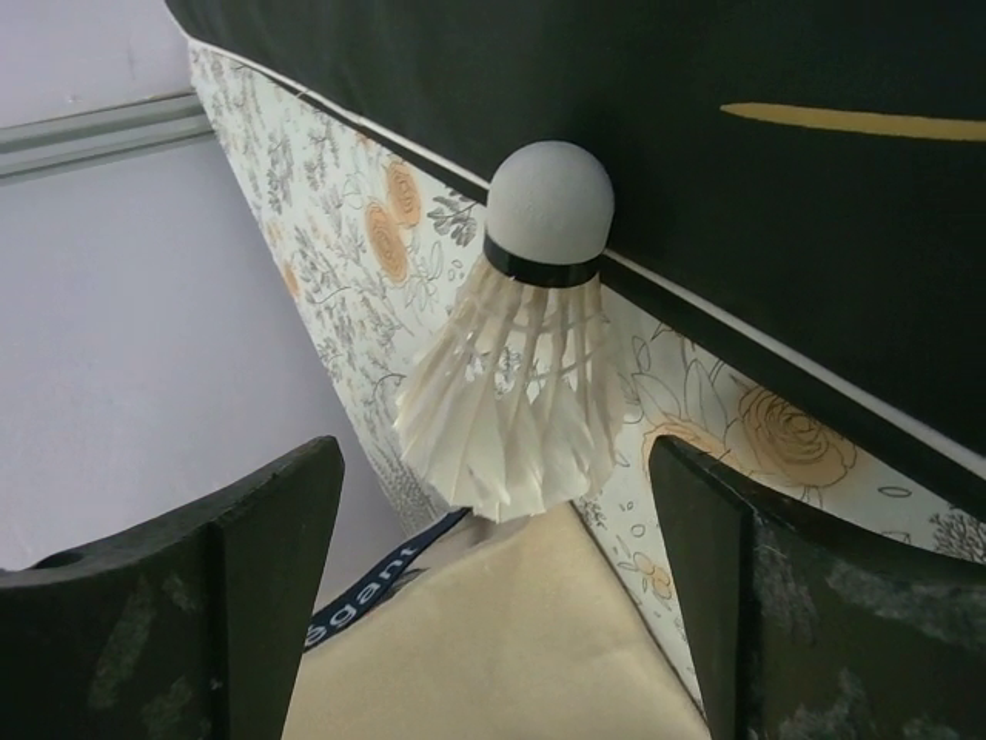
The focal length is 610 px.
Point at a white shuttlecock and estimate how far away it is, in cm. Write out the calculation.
Position in the image: (509, 423)
Edges: (472, 508), (611, 190)
Apparent size = √((611 − 472)² + (508 − 190)²) = 347 px
Physical size ≈ 8.3 cm
Depth = focal length × physical size ÷ apparent size = 610 × 8.3 ÷ 347 = 14.6 cm
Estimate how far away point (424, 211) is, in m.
0.236
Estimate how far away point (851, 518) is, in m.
0.127
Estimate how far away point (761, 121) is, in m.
0.096
